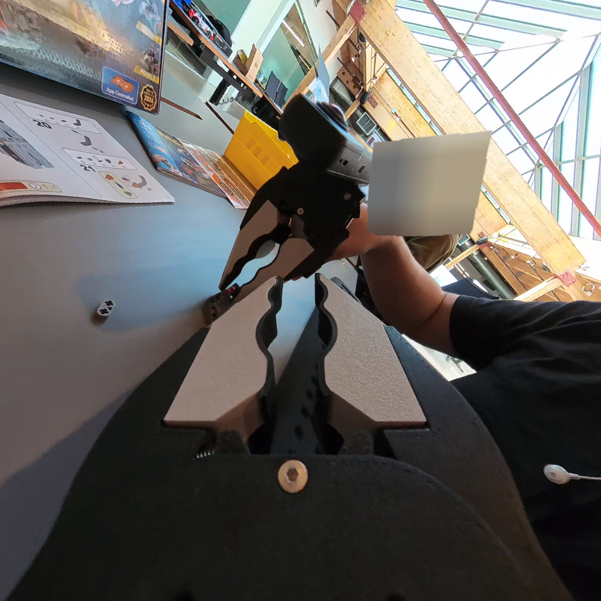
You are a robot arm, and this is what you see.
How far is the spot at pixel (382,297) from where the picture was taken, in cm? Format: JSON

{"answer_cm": 37.2}

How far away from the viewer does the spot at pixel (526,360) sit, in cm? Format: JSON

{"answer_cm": 30.3}

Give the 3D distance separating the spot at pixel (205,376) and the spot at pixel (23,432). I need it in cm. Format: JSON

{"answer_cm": 10.9}

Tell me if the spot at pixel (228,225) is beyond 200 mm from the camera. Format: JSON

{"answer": true}

